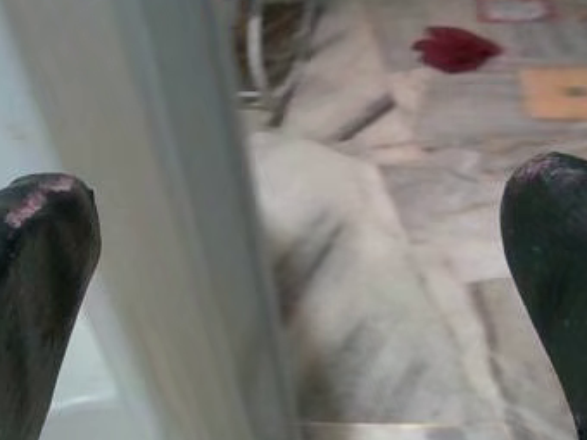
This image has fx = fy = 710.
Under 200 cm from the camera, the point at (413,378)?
Yes.
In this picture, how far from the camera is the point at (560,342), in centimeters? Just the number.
9.0
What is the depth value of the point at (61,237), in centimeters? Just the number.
8.5
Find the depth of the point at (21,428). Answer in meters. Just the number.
0.077
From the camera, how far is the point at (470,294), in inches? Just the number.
45.6
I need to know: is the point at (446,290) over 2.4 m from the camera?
No.
